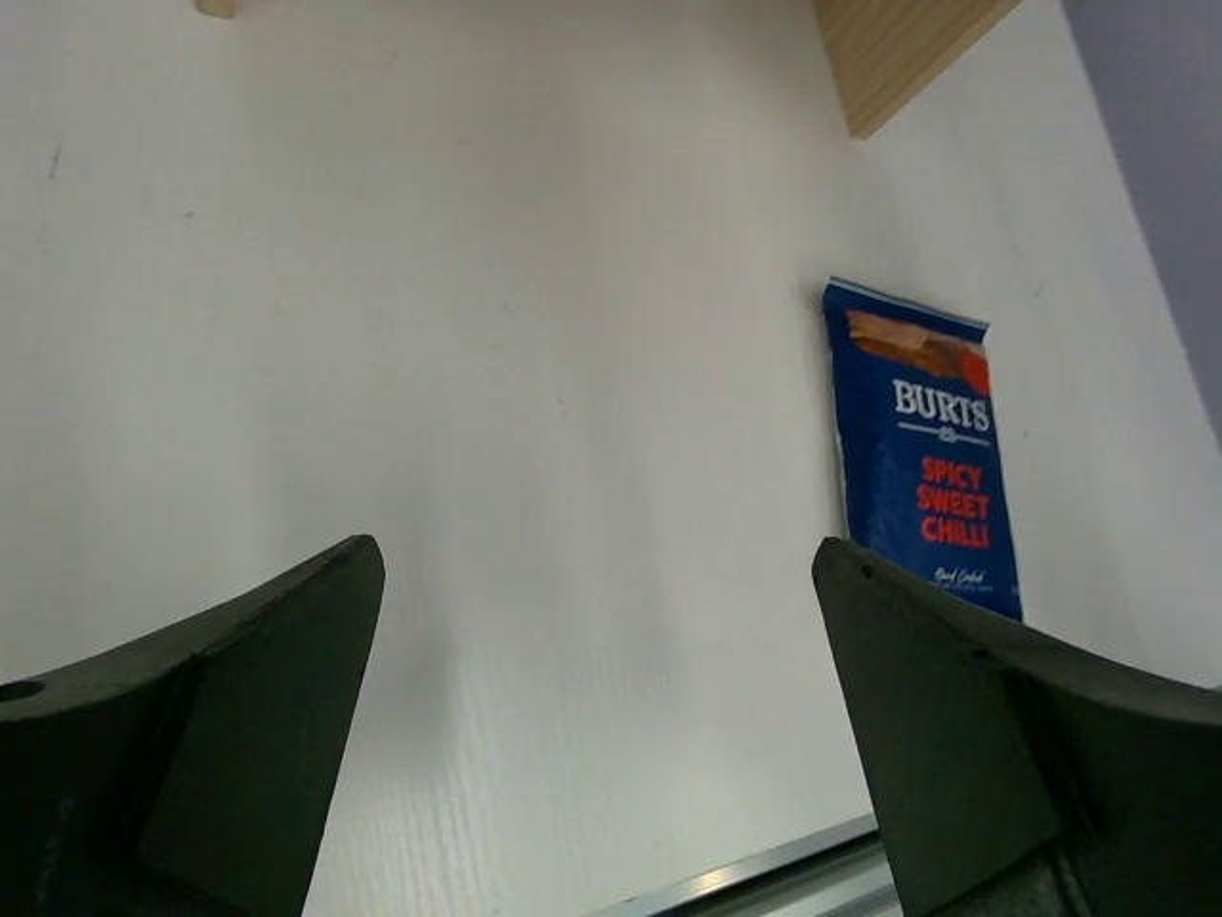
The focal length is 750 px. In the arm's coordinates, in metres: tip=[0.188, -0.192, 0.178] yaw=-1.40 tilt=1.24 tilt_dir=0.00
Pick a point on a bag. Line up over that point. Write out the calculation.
Bag: pixel (909, 367)
Going straight down, the gripper lands at: (419, 640)
Gap right in the image ≈ 0.255 m
Gap up in the image ≈ 0.162 m
Image right, in the arm's axes = (cos(yaw), sin(yaw)) = (cos(-1.40), sin(-1.40)) = (0.170, -0.985)
Image up, in the arm's axes = (-sin(yaw), cos(yaw)) = (0.985, 0.170)
Move = gap right × image right + gap up × image up = 0.255 × (0.170, -0.985) + 0.162 × (0.985, 0.170) = (0.203, -0.224) m
New position = tip + move = (0.188, -0.192) + (0.203, -0.224) = (0.391, -0.416) m
Distance to move = √(0.203² + (-0.224)²) = 0.302 m
Lined up already (within 0.02 m)? 0.302 ≥ 0.02, so no
